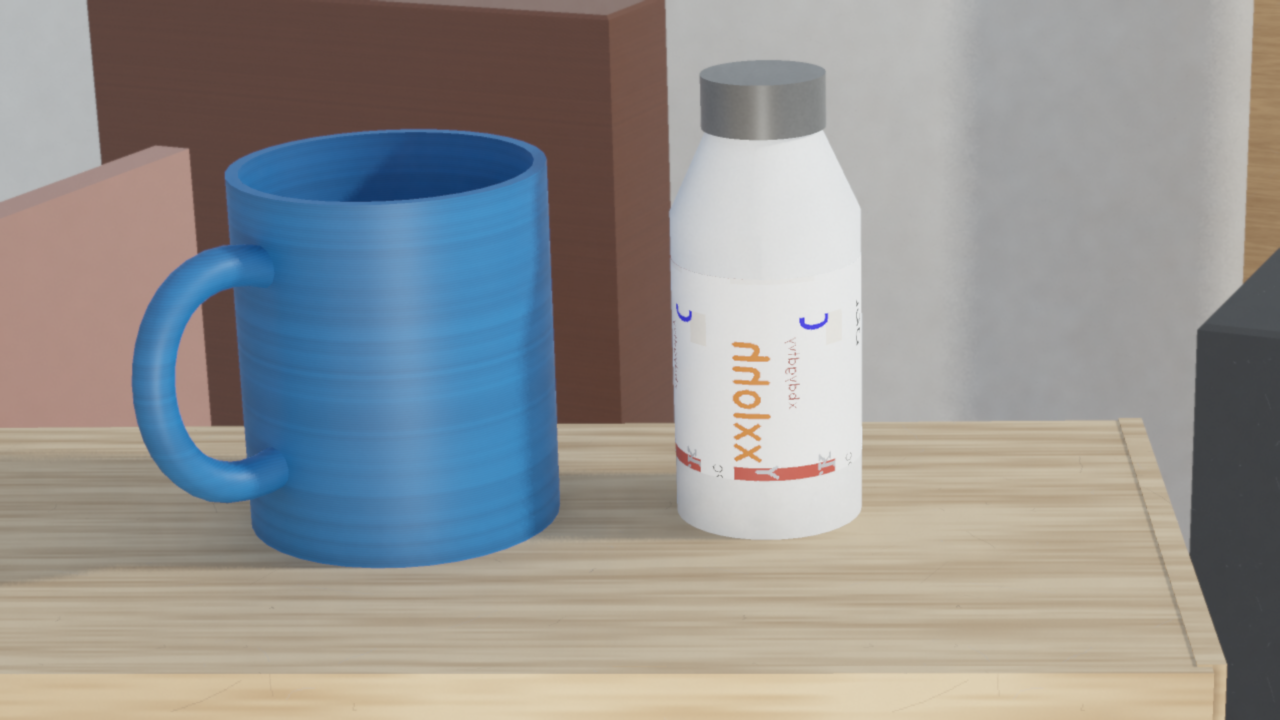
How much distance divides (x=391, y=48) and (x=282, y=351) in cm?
207.2

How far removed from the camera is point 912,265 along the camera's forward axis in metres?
3.435

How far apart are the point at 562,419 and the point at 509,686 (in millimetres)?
2129

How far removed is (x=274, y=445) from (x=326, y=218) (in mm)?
62

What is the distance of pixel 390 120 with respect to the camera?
271.0 centimetres

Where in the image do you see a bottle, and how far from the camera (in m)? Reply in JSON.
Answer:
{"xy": [766, 312], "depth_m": 0.643}

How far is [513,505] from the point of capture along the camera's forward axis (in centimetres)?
65.9

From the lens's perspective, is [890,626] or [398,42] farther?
[398,42]

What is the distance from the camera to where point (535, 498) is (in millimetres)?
666

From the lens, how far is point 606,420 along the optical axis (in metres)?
2.696

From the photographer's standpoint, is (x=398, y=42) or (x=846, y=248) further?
(x=398, y=42)

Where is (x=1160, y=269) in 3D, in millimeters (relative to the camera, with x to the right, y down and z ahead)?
(640, -111, 3362)

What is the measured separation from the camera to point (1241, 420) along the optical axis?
6.441 ft

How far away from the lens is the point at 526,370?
654mm

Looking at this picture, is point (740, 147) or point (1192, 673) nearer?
point (1192, 673)

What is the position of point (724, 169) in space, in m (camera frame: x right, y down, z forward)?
(0.020, -0.045, 0.643)

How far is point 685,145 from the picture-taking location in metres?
3.458

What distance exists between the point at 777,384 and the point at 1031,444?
0.102 m
